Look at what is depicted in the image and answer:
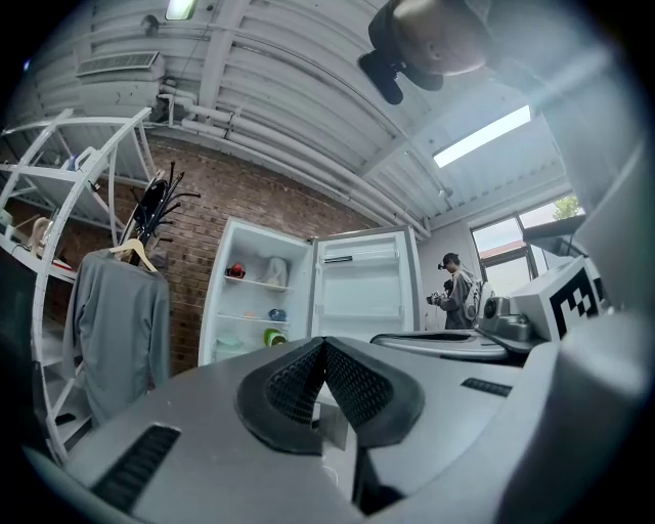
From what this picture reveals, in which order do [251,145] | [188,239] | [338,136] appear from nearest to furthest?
[188,239], [251,145], [338,136]

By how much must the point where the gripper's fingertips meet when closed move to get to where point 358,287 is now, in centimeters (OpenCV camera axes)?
(13.3, 6.6, 54.1)

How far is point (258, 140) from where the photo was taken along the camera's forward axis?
48.78 inches

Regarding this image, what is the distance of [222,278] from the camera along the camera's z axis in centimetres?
66.9

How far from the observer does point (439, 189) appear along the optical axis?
6.968ft

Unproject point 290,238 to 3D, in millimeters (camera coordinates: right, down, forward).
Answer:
(-196, -112, 828)

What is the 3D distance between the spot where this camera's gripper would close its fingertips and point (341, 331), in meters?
0.567

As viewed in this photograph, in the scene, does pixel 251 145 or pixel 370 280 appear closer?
pixel 370 280

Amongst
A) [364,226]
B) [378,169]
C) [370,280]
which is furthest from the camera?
[364,226]

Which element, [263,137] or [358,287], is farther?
[263,137]

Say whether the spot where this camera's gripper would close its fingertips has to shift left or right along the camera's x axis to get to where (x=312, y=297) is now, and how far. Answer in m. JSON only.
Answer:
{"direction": "left", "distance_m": 0.072}

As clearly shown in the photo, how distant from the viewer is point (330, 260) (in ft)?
2.273

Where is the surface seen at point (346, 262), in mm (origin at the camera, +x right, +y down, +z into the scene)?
(90, 13, 671)

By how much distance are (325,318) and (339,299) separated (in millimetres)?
106

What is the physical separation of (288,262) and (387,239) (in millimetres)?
659

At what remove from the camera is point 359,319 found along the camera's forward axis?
1.965 feet

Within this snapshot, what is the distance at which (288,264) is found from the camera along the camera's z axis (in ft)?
3.402

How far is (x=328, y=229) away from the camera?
1.803m

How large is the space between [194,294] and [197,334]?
0.285 m

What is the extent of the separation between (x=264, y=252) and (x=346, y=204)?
153.2cm

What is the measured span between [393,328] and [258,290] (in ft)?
2.966

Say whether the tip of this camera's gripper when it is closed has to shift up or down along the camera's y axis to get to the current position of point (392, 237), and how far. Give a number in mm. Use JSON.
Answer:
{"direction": "up", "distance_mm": 150}

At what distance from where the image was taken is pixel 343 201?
2.036 metres

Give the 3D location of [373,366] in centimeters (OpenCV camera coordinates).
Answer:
(2.2, 5.0, 6.1)

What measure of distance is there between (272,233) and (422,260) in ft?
10.503

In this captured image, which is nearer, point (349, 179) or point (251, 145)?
point (251, 145)

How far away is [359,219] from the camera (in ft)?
7.347
